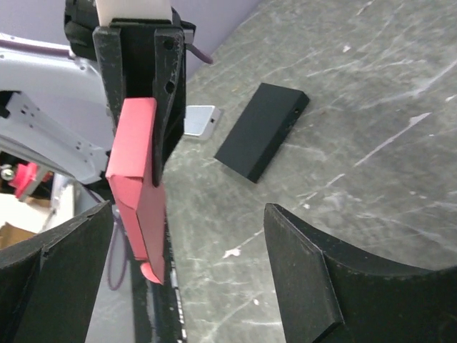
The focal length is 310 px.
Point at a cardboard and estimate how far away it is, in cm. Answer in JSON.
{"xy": [139, 198], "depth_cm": 20.4}
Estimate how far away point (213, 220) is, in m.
0.53
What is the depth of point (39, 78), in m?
0.38
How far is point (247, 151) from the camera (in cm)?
50.3
